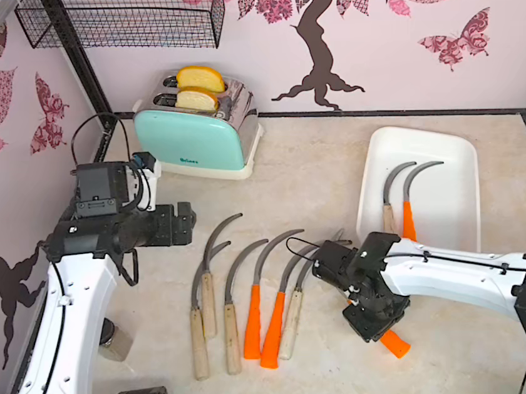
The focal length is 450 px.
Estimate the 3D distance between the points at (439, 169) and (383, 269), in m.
0.588
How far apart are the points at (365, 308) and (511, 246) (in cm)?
45.4
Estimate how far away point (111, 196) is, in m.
0.597
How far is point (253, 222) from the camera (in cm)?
103.0
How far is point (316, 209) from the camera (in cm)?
104.8
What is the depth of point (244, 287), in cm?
92.5
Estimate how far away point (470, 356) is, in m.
0.841
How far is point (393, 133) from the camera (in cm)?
110.3
